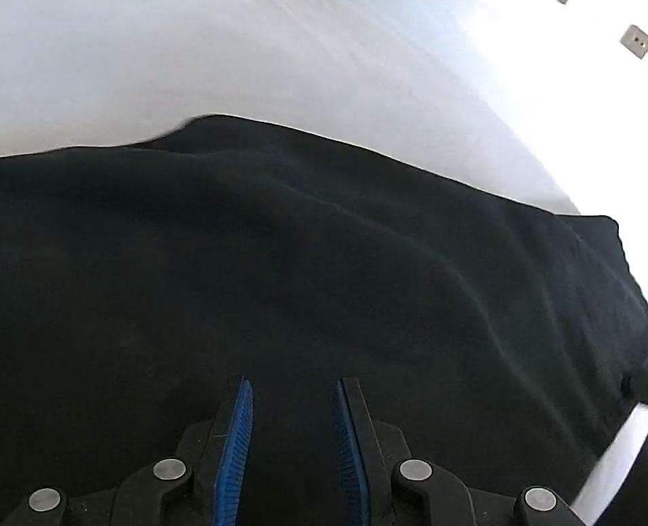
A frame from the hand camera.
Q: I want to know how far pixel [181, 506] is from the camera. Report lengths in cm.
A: Roughly 6.7 cm.
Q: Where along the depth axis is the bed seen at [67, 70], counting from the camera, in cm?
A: Roughly 23.7 cm.
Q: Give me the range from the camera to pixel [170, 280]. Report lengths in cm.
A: Roughly 15.5 cm.
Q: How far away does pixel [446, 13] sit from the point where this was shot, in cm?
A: Roughly 139.0 cm.
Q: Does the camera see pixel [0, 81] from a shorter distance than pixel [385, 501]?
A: No.
